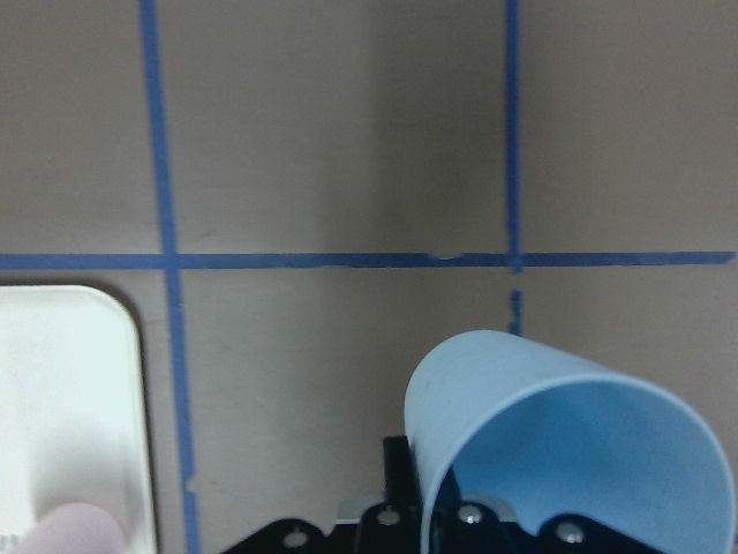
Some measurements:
the surface at <469, 537> or the surface at <243, 533> in front: surface at <469, 537>
nearer the camera, the surface at <44, 32> or the surface at <623, 254>: surface at <44, 32>
the surface at <469, 537>–the surface at <44, 32> distance (centimetres): 36.3
the surface at <276, 227> depth from viewpoint (centimetres): 35.7
depth reading for the surface at <424, 290> (centimetres): 38.0
the surface at <424, 290> ↔ the surface at <25, 207> distance (centimetres): 26.2
Euclidean distance the surface at <276, 227> to the surface at <243, 533> (centimetres): 21.9
